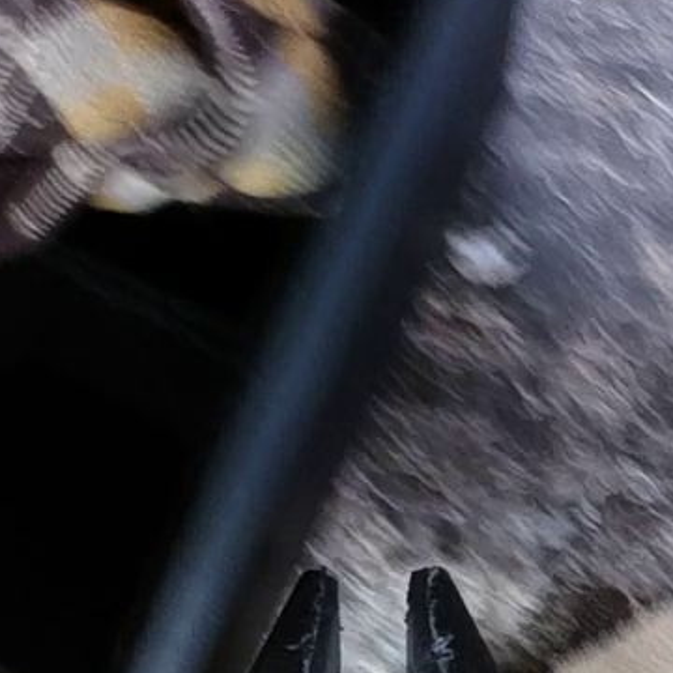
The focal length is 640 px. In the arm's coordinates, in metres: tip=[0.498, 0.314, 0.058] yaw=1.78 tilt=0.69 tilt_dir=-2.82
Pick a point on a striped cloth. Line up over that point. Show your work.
Striped cloth: at (154, 68)
Where the gripper would land: (391, 551)
Error right in the picture ≈ -0.030 m
Error up in the picture ≈ 0.079 m
Picture right, in the arm's axes = (cos(yaw), sin(yaw)) = (cos(1.78), sin(1.78)) = (-0.208, 0.978)
Picture up, in the arm's axes = (-sin(yaw), cos(yaw)) = (-0.978, -0.208)
Move = error right × picture right + error up × picture up = -0.030 × (-0.208, 0.978) + 0.079 × (-0.978, -0.208) = (-0.071, -0.046) m
New position = tip + move = (0.498, 0.314) + (-0.071, -0.046) = (0.427, 0.268) m
Distance to move = √((-0.071)² + (-0.046)²) = 0.085 m
Lined up before moving (within 0.02 m)? 0.085 ≥ 0.02, so no
